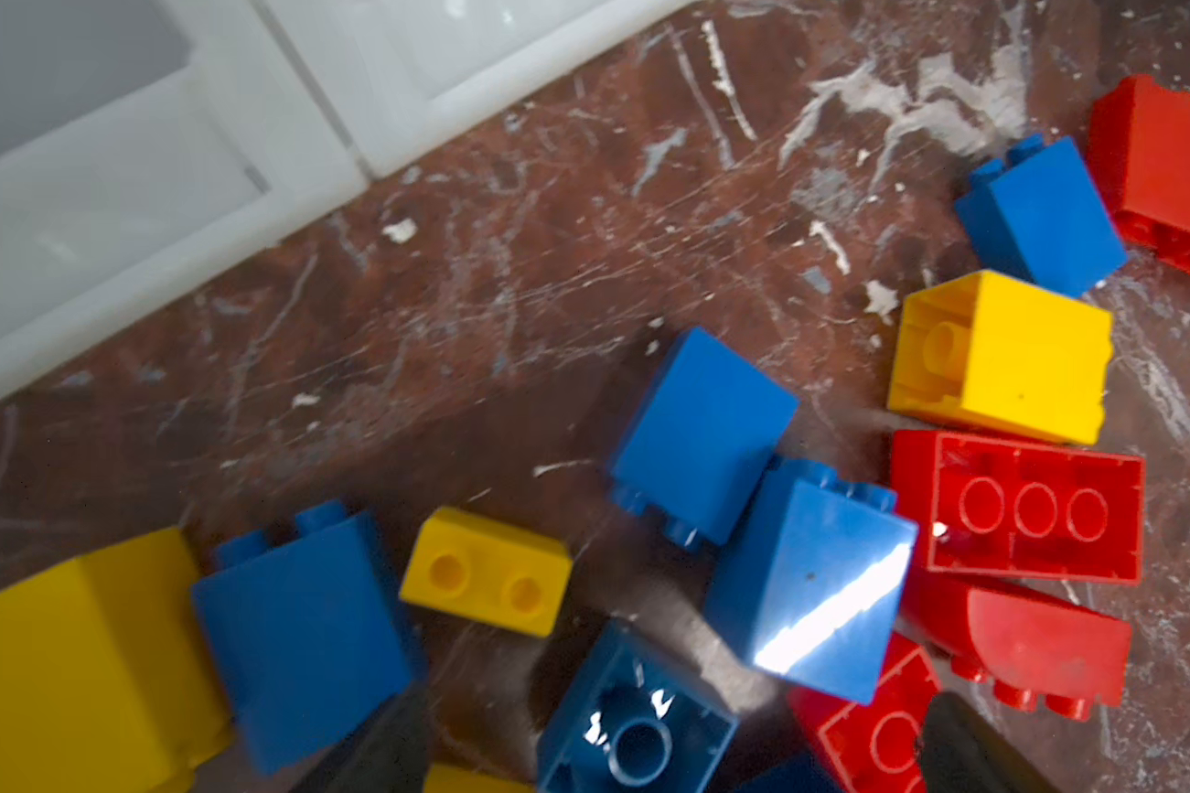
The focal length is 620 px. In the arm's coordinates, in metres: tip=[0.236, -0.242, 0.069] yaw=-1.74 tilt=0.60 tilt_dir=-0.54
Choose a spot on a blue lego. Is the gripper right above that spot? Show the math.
Blue lego: pixel (642, 728)
Where the gripper would land: (626, 638)
Gap right in the image ≈ 0.003 m
Gap up in the image ≈ -0.020 m
Image right, in the arm's axes = (cos(yaw), sin(yaw)) = (cos(-1.74), sin(-1.74)) = (-0.168, -0.986)
Image up, in the arm's axes = (-sin(yaw), cos(yaw)) = (0.986, -0.168)
Move = gap right × image right + gap up × image up = 0.003 × (-0.168, -0.986) + (-0.020) × (0.986, -0.168) = (-0.020, 0.000) m
New position = tip + move = (0.236, -0.242) + (-0.020, 0.000) = (0.216, -0.242) m
Length of the move = √((-0.020)² + 0.000²) = 0.02000 m
Lined up (within 0.02 m)? 0.02000 ≥ 0.02, so no
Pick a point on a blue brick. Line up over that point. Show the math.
Blue brick: pixel (813, 564)
Where the gripper would land: (626, 638)
Gap right in the image ≈ 0.038 m
Gap up in the image ≈ 0.015 m
Image right, in the arm's axes = (cos(yaw), sin(yaw)) = (cos(-1.74), sin(-1.74)) = (-0.168, -0.986)
Image up, in the arm's axes = (-sin(yaw), cos(yaw)) = (0.986, -0.168)
Move = gap right × image right + gap up × image up = 0.038 × (-0.168, -0.986) + 0.015 × (0.986, -0.168) = (0.008, -0.040) m
New position = tip + move = (0.236, -0.242) + (0.008, -0.040) = (0.244, -0.282) m
Length of the move = √(0.008² + (-0.040)²) = 0.041 m
Lined up before the move (within 0.02 m)? 0.041 ≥ 0.02, so no
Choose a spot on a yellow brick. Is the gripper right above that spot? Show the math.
Yellow brick: pixel (50, 712)
Where the gripper would land: (626, 638)
Gap right in the image ≈ -0.101 m
Gap up in the image ≈ -0.001 m
Image right, in the arm's axes = (cos(yaw), sin(yaw)) = (cos(-1.74), sin(-1.74)) = (-0.168, -0.986)
Image up, in the arm's axes = (-sin(yaw), cos(yaw)) = (0.986, -0.168)
Move = gap right × image right + gap up × image up = -0.101 × (-0.168, -0.986) + (-0.001) × (0.986, -0.168) = (0.016, 0.100) m
New position = tip + move = (0.236, -0.242) + (0.016, 0.100) = (0.252, -0.142) m
Length of the move = √(0.016² + 0.100²) = 0.101 m
Lined up (within 0.02 m)? 0.101 ≥ 0.02, so no
